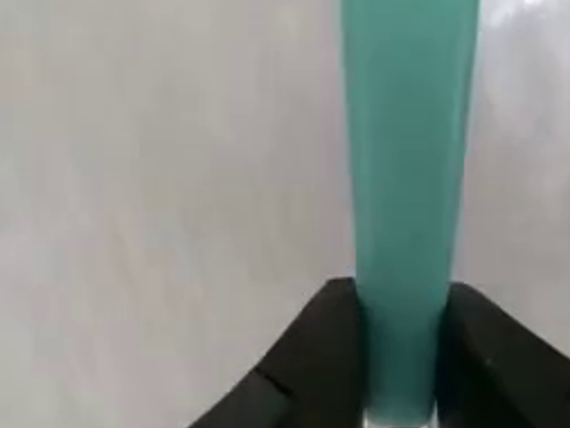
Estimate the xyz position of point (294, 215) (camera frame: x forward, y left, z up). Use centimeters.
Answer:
(16.2, -0.2, 0.0)

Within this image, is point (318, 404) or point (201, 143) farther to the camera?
point (201, 143)

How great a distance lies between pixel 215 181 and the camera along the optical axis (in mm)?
163

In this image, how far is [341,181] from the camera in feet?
0.520

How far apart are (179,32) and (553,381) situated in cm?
11.4

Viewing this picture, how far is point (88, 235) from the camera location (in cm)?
17.0

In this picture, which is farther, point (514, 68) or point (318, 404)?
point (514, 68)

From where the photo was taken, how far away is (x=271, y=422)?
65mm

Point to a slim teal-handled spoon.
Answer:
(415, 50)

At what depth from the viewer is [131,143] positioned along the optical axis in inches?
6.45

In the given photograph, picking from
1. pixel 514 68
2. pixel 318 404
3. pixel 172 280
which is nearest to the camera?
pixel 318 404

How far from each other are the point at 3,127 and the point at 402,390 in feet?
0.375

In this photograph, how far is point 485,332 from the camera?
0.278ft

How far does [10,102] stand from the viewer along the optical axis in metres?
0.166

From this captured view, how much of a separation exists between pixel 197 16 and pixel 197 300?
0.208 feet

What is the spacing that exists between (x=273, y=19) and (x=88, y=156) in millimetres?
52

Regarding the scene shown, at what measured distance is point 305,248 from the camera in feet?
0.534

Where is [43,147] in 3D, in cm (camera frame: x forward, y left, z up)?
(16.7, 5.4, 1.5)
